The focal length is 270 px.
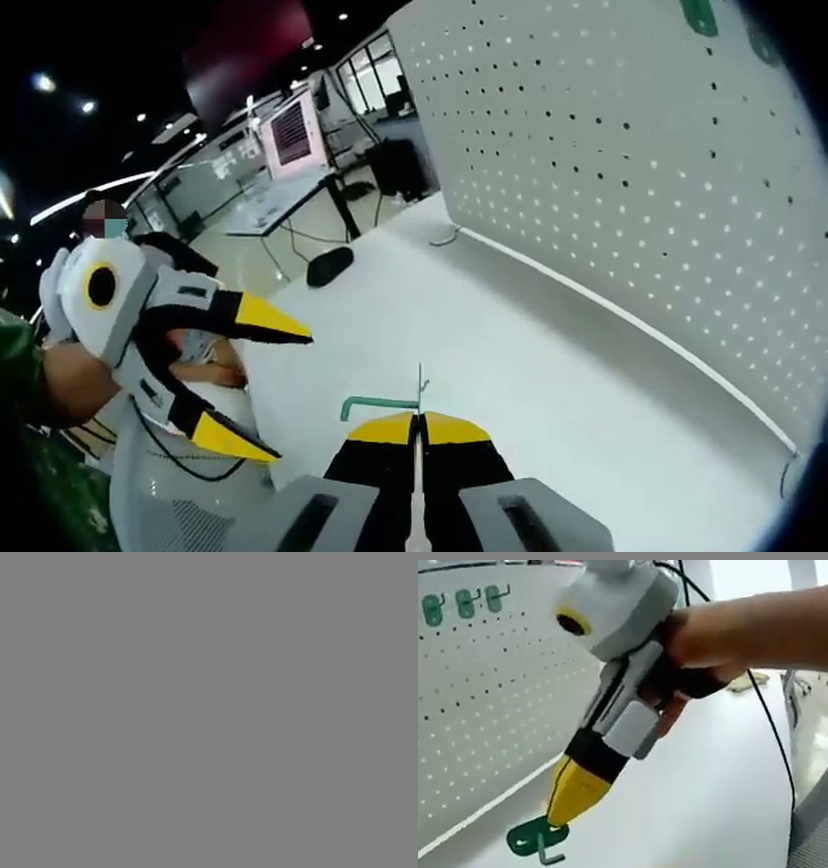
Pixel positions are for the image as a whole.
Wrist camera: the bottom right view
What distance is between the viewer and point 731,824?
32.0 cm

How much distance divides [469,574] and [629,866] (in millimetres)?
441

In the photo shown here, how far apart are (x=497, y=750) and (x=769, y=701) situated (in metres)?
0.716

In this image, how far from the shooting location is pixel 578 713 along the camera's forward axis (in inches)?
22.32

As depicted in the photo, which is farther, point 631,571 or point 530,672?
point 530,672

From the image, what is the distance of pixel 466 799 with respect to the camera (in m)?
0.343

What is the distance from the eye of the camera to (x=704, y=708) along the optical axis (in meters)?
0.712

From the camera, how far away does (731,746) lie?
507mm

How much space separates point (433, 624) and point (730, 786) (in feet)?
1.583

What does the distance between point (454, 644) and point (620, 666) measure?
258mm

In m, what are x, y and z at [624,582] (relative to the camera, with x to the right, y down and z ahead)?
(0.005, -0.082, 0.158)

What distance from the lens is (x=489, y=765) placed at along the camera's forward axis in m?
0.380

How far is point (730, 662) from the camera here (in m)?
0.194

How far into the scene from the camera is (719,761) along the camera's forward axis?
0.465 metres

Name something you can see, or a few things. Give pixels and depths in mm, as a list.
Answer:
- green hook (541, 842): 163 mm
- white tabletop (701, 807): 358 mm

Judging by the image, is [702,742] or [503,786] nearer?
[503,786]

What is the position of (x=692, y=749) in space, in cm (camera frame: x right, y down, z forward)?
(13.6, 6.4, 51.4)

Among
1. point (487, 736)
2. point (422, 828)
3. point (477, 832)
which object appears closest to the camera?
point (422, 828)
